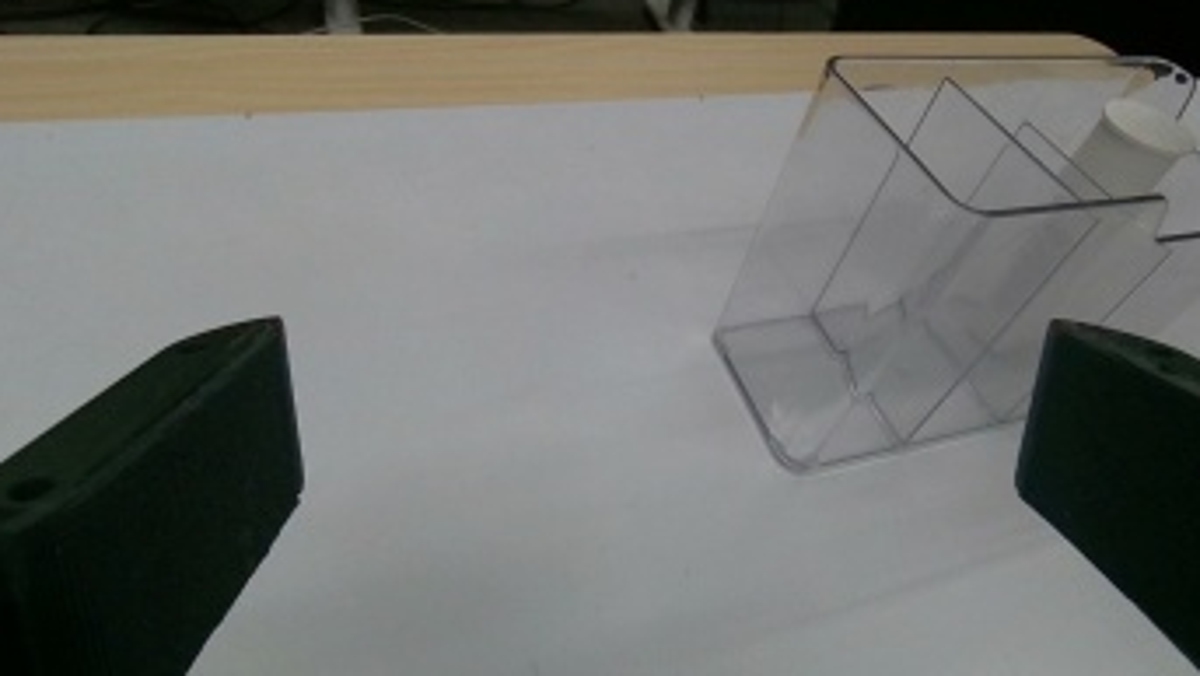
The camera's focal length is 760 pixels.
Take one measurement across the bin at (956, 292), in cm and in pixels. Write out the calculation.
Real size ≈ 16.4 cm
Edge pixels: (724, 360), (1191, 77)
Size in pixels = √((1191 - 724)² + (360 - 77)²) = 546 px
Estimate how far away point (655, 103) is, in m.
0.35
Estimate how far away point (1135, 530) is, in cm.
8.1
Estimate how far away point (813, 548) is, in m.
0.21
